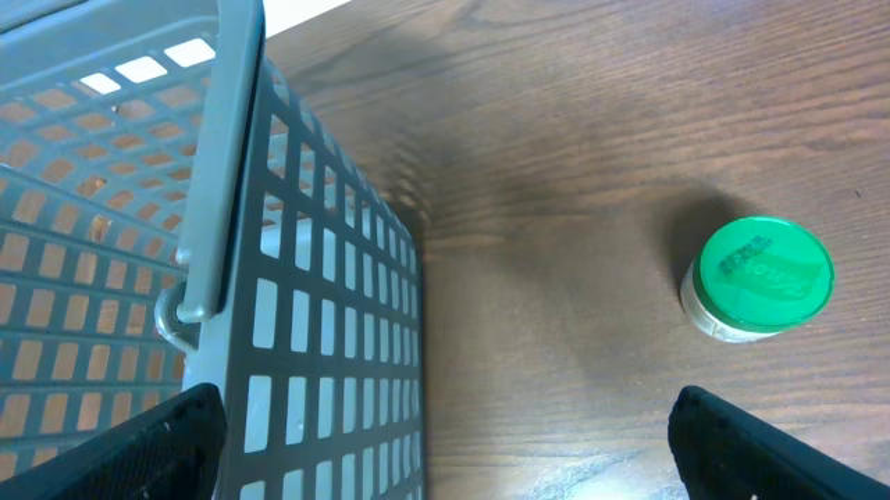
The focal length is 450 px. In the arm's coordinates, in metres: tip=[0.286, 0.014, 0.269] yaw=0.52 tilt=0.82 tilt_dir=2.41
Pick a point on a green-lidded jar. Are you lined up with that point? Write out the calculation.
Green-lidded jar: at (758, 282)
Where the gripper would land, going straight down: (560, 402)
Error right in the image ≈ 0.119 m
Error up in the image ≈ 0.065 m
Image right, in the arm's axes = (cos(yaw), sin(yaw)) = (cos(0.52), sin(0.52)) = (0.868, 0.497)
Image up, in the arm's axes = (-sin(yaw), cos(yaw)) = (-0.497, 0.868)
Move = error right * image right + error up * image up = 0.119 * (0.868, 0.497) + 0.065 * (-0.497, 0.868) = (0.071, 0.116) m
Goal = tip + move = (0.286, 0.014) + (0.071, 0.116) = (0.357, 0.130) m
Length of the move = sqrt(0.071^2 + 0.116^2) = 0.136 m
Lined up (within 0.02 m)? 0.136 >= 0.02, so no
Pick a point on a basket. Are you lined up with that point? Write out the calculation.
Basket: at (212, 264)
Where the gripper would land, going straight down: (560, 402)
Error right in the image ≈ -0.070 m
Error up in the image ≈ 0.038 m
Image right, in the arm's axes = (cos(yaw), sin(yaw)) = (cos(0.52), sin(0.52)) = (0.868, 0.497)
Image up, in the arm's axes = (-sin(yaw), cos(yaw)) = (-0.497, 0.868)
Move = error right * image right + error up * image up = -0.070 * (0.868, 0.497) + 0.038 * (-0.497, 0.868) = (-0.080, -0.002) m
Goal = tip + move = (0.286, 0.014) + (-0.080, -0.002) = (0.206, 0.012) m
Length of the move = sqrt((-0.080)^2 + (-0.002)^2) = 0.080 m
Lined up (within 0.02 m)? 0.080 >= 0.02, so no
